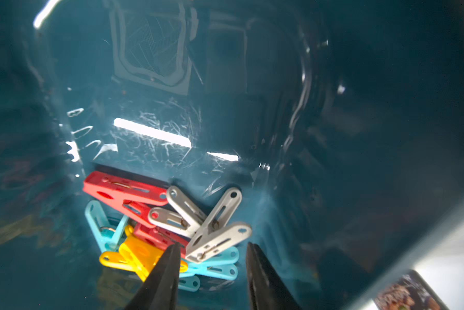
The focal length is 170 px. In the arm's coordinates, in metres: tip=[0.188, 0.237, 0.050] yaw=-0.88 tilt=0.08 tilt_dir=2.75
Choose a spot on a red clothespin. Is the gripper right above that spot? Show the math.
Red clothespin: pixel (156, 236)
Where the gripper would land: (216, 233)
Gap right in the picture ≈ -0.048 m
Gap up in the picture ≈ -0.029 m
Picture right, in the arm's axes = (cos(yaw), sin(yaw)) = (cos(-0.88), sin(-0.88)) = (0.637, -0.771)
Picture up, in the arm's axes = (-sin(yaw), cos(yaw)) = (0.771, 0.637)
Move = gap right × picture right + gap up × picture up = -0.048 × (0.637, -0.771) + (-0.029) × (0.771, 0.637) = (-0.053, 0.019) m
Goal = tip + move = (0.188, 0.237) + (-0.053, 0.019) = (0.135, 0.256) m
Length of the move = √((-0.053)² + 0.019²) = 0.056 m
Lined up (within 0.02 m)? 0.056 ≥ 0.02, so no
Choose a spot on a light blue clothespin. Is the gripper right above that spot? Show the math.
Light blue clothespin: pixel (107, 235)
Where the gripper would land: (216, 233)
Gap right in the picture ≈ -0.090 m
Gap up in the picture ≈ -0.032 m
Picture right, in the arm's axes = (cos(yaw), sin(yaw)) = (cos(-0.88), sin(-0.88)) = (0.637, -0.771)
Picture up, in the arm's axes = (-sin(yaw), cos(yaw)) = (0.771, 0.637)
Move = gap right × picture right + gap up × picture up = -0.090 × (0.637, -0.771) + (-0.032) × (0.771, 0.637) = (-0.082, 0.049) m
Goal = tip + move = (0.188, 0.237) + (-0.082, 0.049) = (0.106, 0.286) m
Length of the move = √((-0.082)² + 0.049²) = 0.096 m
Lined up (within 0.02 m)? 0.096 ≥ 0.02, so no
